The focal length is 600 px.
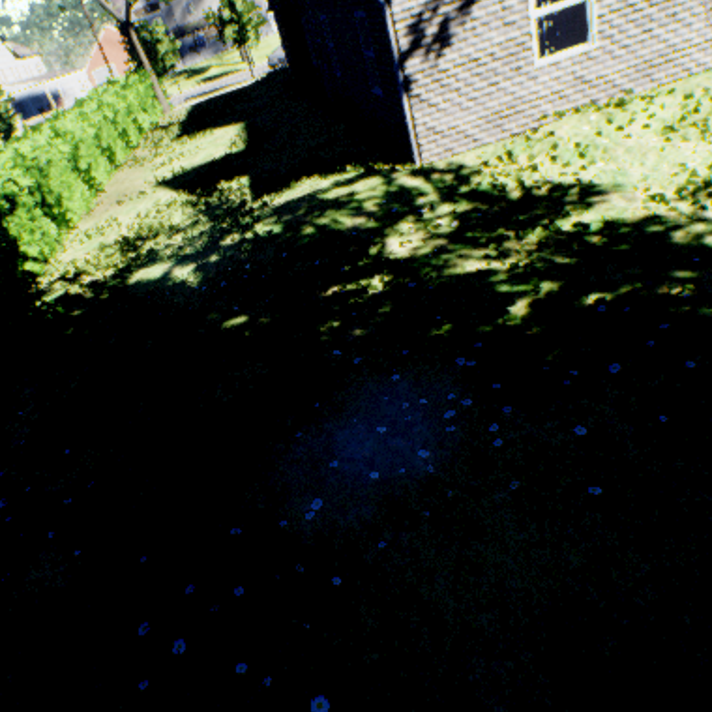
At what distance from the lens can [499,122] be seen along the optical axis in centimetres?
1061

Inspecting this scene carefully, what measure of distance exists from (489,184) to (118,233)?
8374 mm

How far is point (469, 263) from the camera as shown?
737 cm

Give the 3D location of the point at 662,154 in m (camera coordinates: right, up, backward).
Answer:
(3.95, 2.66, -8.44)

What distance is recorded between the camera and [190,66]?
64.7 metres

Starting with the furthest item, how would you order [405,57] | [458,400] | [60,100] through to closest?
[60,100], [405,57], [458,400]

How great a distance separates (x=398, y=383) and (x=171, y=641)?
2908 mm

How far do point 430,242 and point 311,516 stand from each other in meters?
4.75

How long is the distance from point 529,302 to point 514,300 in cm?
15

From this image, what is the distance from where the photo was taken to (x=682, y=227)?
22.4ft

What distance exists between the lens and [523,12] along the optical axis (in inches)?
387

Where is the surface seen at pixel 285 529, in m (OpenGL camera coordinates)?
(-0.54, -1.29, -4.47)

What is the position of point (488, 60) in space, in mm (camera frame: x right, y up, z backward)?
(2102, 4844, -10069)

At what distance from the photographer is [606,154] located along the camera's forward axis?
8763 millimetres

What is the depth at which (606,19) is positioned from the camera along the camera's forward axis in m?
10.1

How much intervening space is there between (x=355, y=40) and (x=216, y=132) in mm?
10224

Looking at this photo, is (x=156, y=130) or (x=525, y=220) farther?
(x=156, y=130)

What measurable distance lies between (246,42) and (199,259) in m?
38.8

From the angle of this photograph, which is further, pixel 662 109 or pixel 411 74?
pixel 411 74

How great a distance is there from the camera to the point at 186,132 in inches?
932

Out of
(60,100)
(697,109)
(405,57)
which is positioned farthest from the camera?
(60,100)

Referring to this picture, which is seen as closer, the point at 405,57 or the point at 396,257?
the point at 396,257

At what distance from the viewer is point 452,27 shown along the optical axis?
9.70 metres
